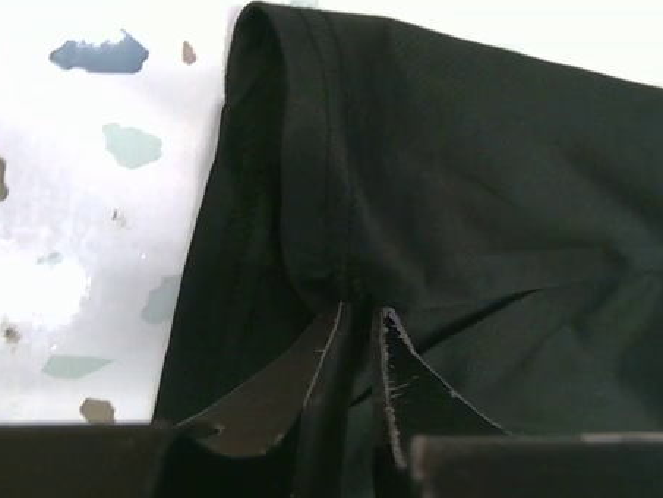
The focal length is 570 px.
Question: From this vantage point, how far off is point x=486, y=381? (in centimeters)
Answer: 18 cm

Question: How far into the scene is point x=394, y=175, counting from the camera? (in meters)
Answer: 0.16 m

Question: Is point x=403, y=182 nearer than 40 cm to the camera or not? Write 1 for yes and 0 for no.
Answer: 1

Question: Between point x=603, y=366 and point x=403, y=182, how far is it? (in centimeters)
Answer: 10 cm

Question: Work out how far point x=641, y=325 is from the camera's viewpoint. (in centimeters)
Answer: 19 cm

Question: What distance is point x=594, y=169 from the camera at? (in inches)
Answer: 7 in

